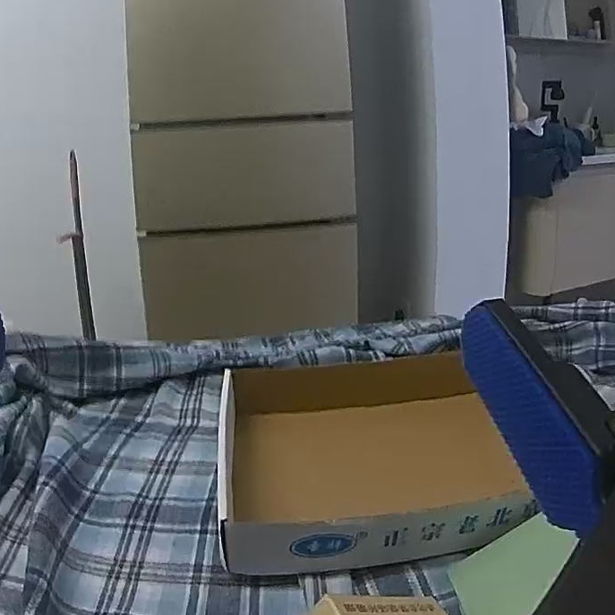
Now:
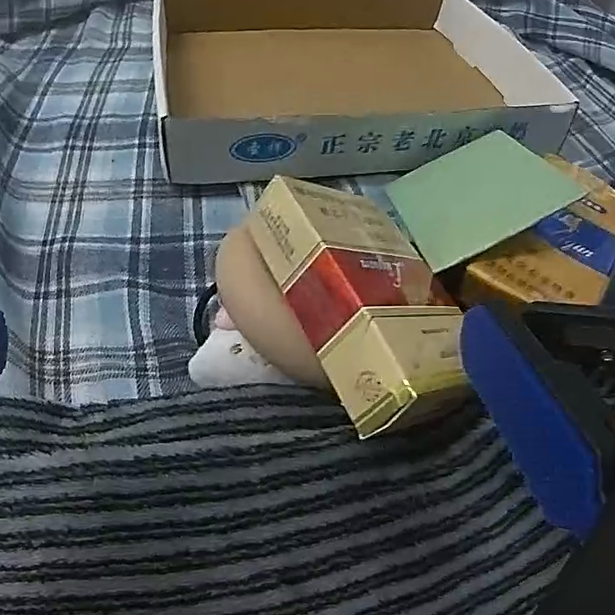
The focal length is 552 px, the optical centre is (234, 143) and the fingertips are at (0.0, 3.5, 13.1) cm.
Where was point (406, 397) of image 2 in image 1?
out of view
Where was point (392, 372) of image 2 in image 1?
out of view
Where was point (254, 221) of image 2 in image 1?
out of view
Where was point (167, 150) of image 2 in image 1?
[226, 547]
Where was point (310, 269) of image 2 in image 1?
out of view
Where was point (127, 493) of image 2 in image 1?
out of view
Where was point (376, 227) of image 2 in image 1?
out of view
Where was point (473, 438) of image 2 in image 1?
out of view
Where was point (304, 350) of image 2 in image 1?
out of view
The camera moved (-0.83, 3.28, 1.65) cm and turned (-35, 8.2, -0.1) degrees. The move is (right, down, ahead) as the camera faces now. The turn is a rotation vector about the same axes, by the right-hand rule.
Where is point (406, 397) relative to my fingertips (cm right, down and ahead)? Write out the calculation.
Match in image 1: out of view, so can't triangulate
Estimated depth ≈ 12.2 cm
Right of the camera ≈ 4.3 cm
Down from the camera ≈ 6.3 cm
From the fingertips = (right, down, depth) - fingertips = (4.3, 6.3, 12.2) - (0.0, 3.5, 13.1) = (4.3, 2.8, -0.9) cm
Between the fingers? no
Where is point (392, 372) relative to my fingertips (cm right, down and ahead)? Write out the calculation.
Match in image 1: out of view, so can't triangulate
Estimated depth ≈ 12.7 cm
Right of the camera ≈ 4.0 cm
Down from the camera ≈ 5.8 cm
From the fingertips = (right, down, depth) - fingertips = (4.0, 5.8, 12.7) - (0.0, 3.5, 13.1) = (4.0, 2.3, -0.4) cm
Between the fingers? no
